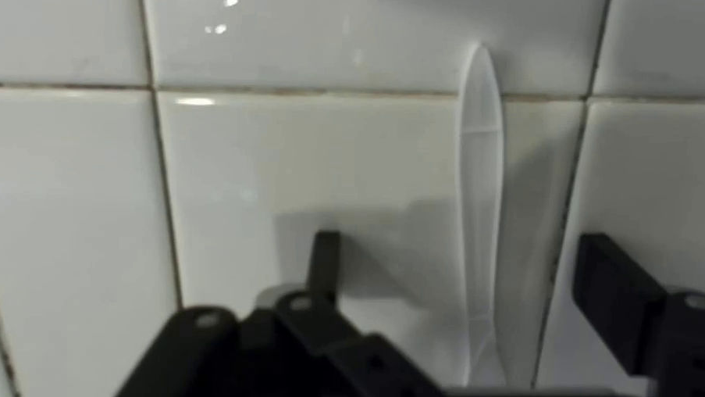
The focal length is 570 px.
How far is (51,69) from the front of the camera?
0.147 metres

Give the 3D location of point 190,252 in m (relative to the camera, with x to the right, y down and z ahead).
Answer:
(-0.048, 0.016, 0.171)

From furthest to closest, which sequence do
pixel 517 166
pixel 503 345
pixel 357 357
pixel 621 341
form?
pixel 503 345, pixel 517 166, pixel 621 341, pixel 357 357

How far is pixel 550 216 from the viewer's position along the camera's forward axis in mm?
164

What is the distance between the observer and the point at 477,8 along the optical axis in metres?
0.140

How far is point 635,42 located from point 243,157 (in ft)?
0.348

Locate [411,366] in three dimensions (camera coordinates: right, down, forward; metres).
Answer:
(0.010, 0.028, 0.094)

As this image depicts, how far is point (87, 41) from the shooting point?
14.4 centimetres

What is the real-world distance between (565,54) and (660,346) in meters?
0.078

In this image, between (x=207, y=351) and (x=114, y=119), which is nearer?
(x=207, y=351)

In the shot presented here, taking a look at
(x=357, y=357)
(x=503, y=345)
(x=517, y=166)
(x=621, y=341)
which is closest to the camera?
(x=357, y=357)

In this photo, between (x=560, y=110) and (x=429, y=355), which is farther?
(x=429, y=355)

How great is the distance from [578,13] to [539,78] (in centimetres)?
1.8

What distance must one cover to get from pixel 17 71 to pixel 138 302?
0.245 feet

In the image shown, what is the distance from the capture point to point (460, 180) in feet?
0.523

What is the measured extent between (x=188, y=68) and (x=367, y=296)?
0.084m

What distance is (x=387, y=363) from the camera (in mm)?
94

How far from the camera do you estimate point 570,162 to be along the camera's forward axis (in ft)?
0.516

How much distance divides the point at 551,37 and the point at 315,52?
0.060 m

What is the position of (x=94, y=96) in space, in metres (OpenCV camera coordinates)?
(-0.068, -0.027, 0.150)

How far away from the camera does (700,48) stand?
144 mm

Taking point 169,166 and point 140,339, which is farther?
point 140,339

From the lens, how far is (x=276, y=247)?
170mm
